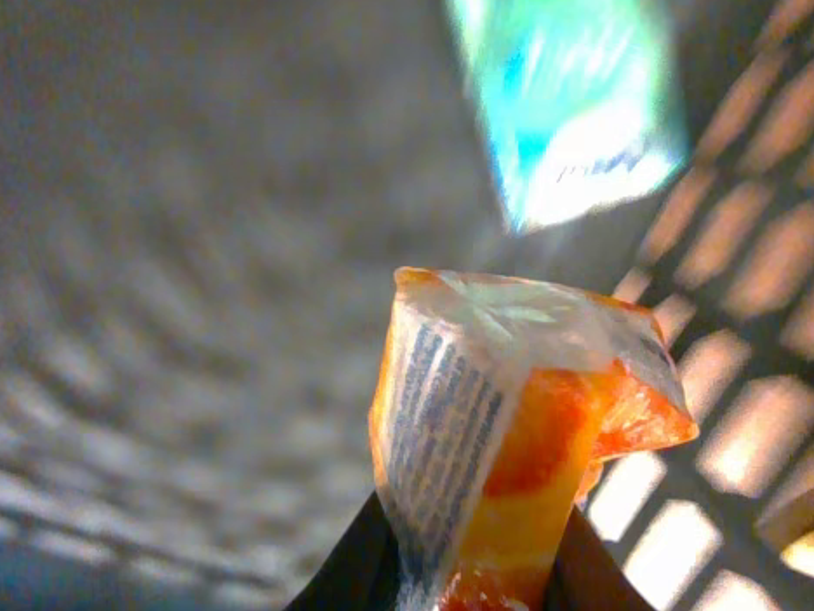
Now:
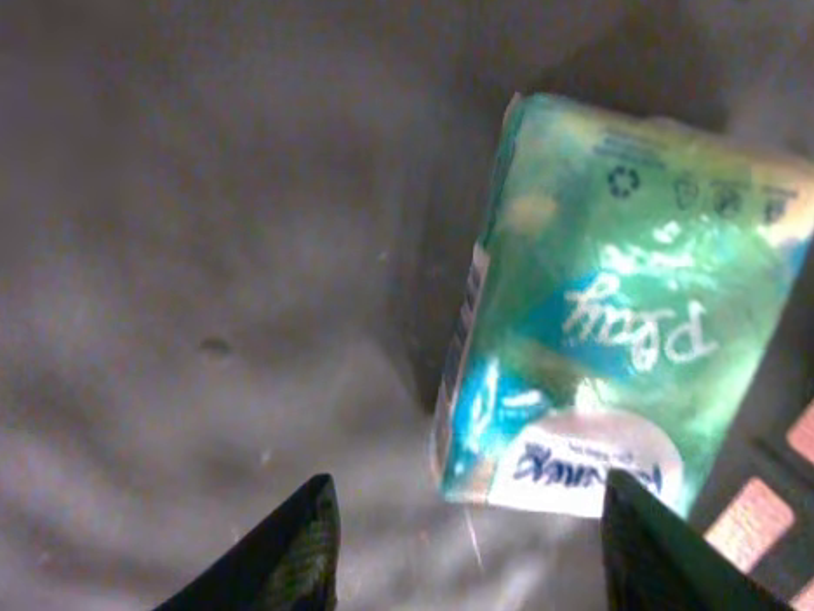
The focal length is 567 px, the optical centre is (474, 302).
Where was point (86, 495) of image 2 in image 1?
[197, 259]
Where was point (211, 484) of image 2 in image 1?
[277, 252]
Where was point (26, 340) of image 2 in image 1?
[164, 143]
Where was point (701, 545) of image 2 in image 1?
on the gripper
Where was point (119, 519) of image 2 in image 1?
[217, 279]
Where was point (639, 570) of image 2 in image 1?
on the gripper
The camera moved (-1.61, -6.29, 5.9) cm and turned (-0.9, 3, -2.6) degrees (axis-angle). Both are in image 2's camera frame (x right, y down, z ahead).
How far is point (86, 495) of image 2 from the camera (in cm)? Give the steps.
Same point in image 1: (197, 259)
Lens distortion: small
Without the rotation = (197, 259) rotated by (0.9, -3, 2.6) degrees = (161, 235)
Disparity in y = 235 - 495 = -260 px
Pixels from centre = 235 - 302 = -67 px
Depth = (focal length × move down - pixels from centre × move ahead) / disparity = (567 × (-6.29) - (-67) × 5.9) / (-260) = (-3566.43 - (-395.3)) / (-260) = -3171.13 / (-260) = 12.2 cm
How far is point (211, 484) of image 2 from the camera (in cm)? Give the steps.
Same point in image 1: (277, 252)
Lens distortion: small
Without the rotation = (277, 252) rotated by (0.9, -3, 2.6) degrees = (245, 232)
Disparity in y = 232 - 484 = -252 px
Pixels from centre = 232 - 302 = -70 px
Depth = (focal length × move down - pixels from centre × move ahead) / disparity = (567 × (-6.29) - (-70) × 5.9) / (-252) = (-3566.43 - (-413)) / (-252) = -3153.43 / (-252) = 12.5 cm
